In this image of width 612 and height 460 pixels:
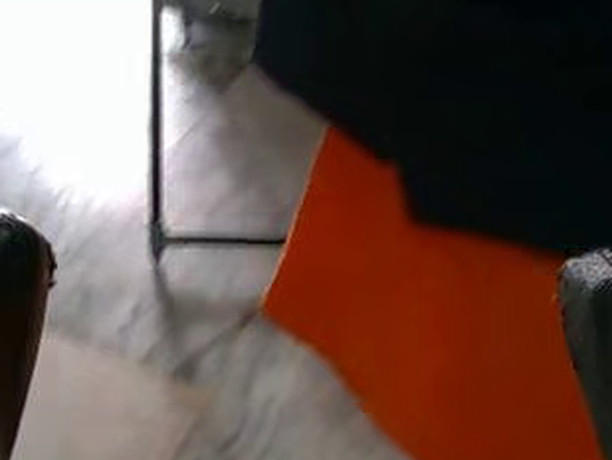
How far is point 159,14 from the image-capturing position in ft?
3.492

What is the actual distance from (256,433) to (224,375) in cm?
9.5

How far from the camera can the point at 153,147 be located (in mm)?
1101

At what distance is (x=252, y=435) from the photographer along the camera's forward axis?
955mm

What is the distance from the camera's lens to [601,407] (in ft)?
0.302

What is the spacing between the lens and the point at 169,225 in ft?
4.090

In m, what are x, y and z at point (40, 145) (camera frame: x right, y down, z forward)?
(-0.462, -0.145, 1.370)

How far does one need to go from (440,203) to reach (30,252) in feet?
1.911

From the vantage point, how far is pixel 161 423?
95.4 cm

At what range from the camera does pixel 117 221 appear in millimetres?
1232

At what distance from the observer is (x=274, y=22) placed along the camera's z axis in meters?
0.745

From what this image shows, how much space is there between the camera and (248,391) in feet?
3.293

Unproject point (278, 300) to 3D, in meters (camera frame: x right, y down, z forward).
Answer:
(-0.033, 0.079, 0.904)

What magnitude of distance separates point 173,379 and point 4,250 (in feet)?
3.117

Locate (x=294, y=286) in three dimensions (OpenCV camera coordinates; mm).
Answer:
(-15, 62, 882)
